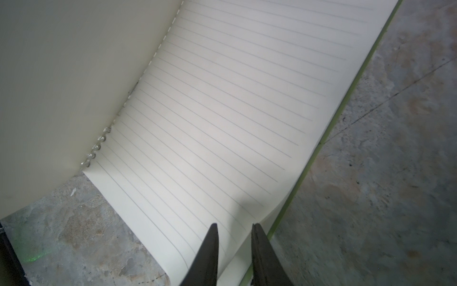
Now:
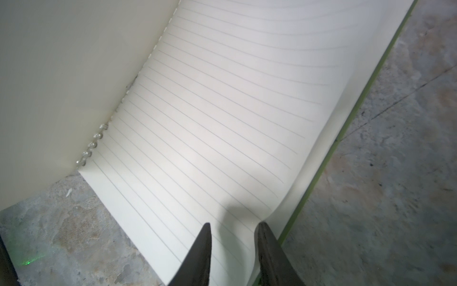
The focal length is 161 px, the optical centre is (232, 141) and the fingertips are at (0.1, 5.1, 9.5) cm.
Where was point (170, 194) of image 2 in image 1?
[170, 192]
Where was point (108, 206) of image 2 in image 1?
[112, 203]
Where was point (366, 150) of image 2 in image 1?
[346, 152]
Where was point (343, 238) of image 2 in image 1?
[325, 230]
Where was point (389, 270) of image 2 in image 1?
[364, 257]
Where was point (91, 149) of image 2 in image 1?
[95, 151]
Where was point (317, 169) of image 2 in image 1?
[303, 169]
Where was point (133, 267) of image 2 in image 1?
[136, 260]
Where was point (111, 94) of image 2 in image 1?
[114, 100]
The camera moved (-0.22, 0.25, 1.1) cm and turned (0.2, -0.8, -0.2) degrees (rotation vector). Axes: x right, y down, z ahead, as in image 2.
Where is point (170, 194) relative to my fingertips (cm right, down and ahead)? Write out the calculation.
Match in image 1: (170, 192)
Lens distortion: small
Without the rotation = (170, 192) rotated by (-0.2, 0.8, 0.2) degrees = (172, 192)
Shift in x = 172 - 170 = 2 px, too small to triangulate
Depth by eye ≈ 12.4 cm
Right of the camera ≈ -4.8 cm
Down from the camera ≈ 3.8 cm
From the fingertips = (right, down, depth) - fingertips = (-4.8, 3.8, 12.4) - (0.1, 5.1, 9.5) = (-4.9, -1.3, 2.9) cm
Between the fingers? no
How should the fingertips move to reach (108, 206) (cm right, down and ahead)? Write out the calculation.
Match in image 1: (112, 203)
Lens distortion: small
Without the rotation = (112, 203) rotated by (-0.2, 0.8, 0.2) degrees = (115, 203)
Shift in x = 115 - 108 = 7 px, too small to triangulate
Depth by eye ≈ 14.6 cm
Right of the camera ≈ -11.3 cm
Down from the camera ≈ 5.5 cm
From the fingertips = (right, down, depth) - fingertips = (-11.3, 5.5, 14.6) - (0.1, 5.1, 9.5) = (-11.4, 0.4, 5.1) cm
Between the fingers? no
